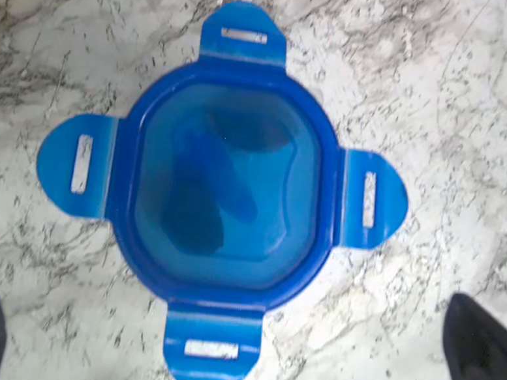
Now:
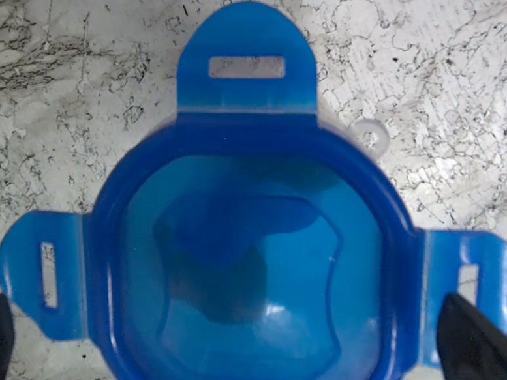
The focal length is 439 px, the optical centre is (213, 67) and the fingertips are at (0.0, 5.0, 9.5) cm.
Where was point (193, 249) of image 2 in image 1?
[196, 149]
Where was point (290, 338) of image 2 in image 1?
[253, 225]
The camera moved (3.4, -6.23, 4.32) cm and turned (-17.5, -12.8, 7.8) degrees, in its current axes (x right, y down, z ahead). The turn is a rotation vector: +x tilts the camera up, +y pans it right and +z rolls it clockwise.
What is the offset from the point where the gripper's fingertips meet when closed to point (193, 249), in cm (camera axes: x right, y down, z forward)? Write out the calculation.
Same point in image 1: (196, 149)
Lens distortion: small
Corrected for the turn = (196, 149) rotated by (17.5, 12.8, -7.8) degrees = (297, 9)
Parallax in y = 9 - 249 = -240 px
Pixels from centre = 9 - 67 = -58 px
Depth = (focal length * move down - pixels from centre * move ahead) / parallax = (439 * (-6.23) - (-58) * 4.32) / (-240) = (-2734.97 - (-250.56)) / (-240) = -2484.41 / (-240) = 10.4 cm
Right of the camera ≈ -0.5 cm
Down from the camera ≈ 4.0 cm
From the fingertips = (right, down, depth) - fingertips = (-0.5, 4.0, 10.4) - (0.0, 5.0, 9.5) = (-0.5, -1.0, 0.9) cm
Is that point where the fingertips would close? maybe
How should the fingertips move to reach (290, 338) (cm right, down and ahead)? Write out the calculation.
Same point in image 1: (253, 225)
Lens distortion: small
Corrected for the turn = (253, 225) rotated by (17.5, 12.8, -7.8) degrees = (363, 75)
Parallax in y = 75 - 338 = -263 px
Pixels from centre = 75 - 67 = 8 px
Depth = (focal length * move down - pixels from centre * move ahead) / parallax = (439 * (-6.23) - 8 * 4.32) / (-263) = (-2734.97 - 34.56) / (-263) = -2769.53 / (-263) = 10.5 cm
Right of the camera ≈ 1.8 cm
Down from the camera ≈ 6.1 cm
From the fingertips = (right, down, depth) - fingertips = (1.8, 6.1, 10.5) - (0.0, 5.0, 9.5) = (1.8, 1.1, 1.0) cm
Is that point where the fingertips would close? maybe
